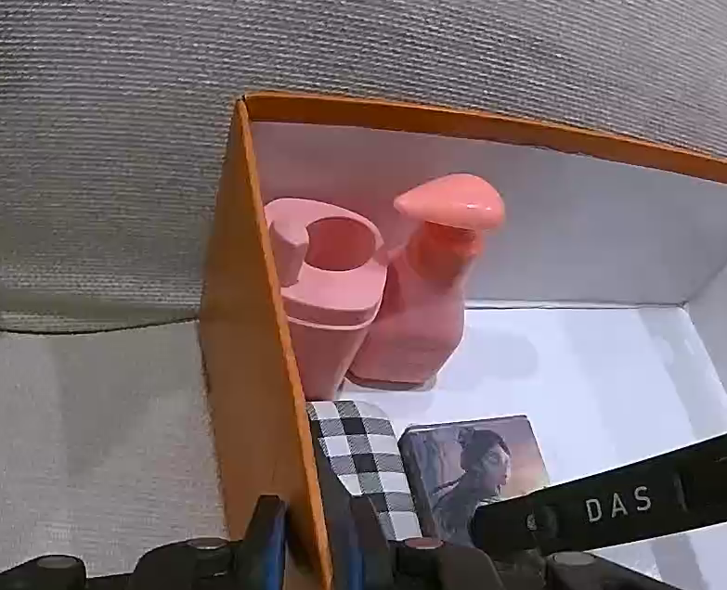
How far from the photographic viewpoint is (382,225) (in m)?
0.265

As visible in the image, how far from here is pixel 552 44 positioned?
0.861ft

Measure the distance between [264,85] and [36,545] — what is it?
183 millimetres

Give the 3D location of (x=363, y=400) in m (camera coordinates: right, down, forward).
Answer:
(0.000, 0.044, 0.289)

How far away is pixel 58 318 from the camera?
0.274 m

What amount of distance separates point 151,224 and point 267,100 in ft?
0.239

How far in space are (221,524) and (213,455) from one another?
2.8cm

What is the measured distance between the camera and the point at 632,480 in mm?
158

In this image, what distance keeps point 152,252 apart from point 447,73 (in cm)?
13.6

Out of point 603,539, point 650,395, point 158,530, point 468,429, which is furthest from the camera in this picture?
point 650,395

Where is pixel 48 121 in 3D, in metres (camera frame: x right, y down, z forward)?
(-0.113, -0.065, 0.227)

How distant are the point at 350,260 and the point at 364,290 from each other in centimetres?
1.7

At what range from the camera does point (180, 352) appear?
0.912 ft

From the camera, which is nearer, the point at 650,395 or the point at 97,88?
the point at 97,88

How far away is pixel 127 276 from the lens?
0.272 meters

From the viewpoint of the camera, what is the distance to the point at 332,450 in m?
0.249

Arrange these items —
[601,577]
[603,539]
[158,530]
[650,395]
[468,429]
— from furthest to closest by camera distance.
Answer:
[650,395], [468,429], [158,530], [603,539], [601,577]

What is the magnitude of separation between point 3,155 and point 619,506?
0.769 feet

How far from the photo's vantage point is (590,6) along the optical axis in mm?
257

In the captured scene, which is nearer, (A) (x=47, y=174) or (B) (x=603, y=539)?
(B) (x=603, y=539)

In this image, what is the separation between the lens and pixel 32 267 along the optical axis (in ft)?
0.845

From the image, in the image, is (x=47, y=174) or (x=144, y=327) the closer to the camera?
(x=47, y=174)

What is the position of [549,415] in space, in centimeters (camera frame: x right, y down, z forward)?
(8.7, 5.5, 31.3)
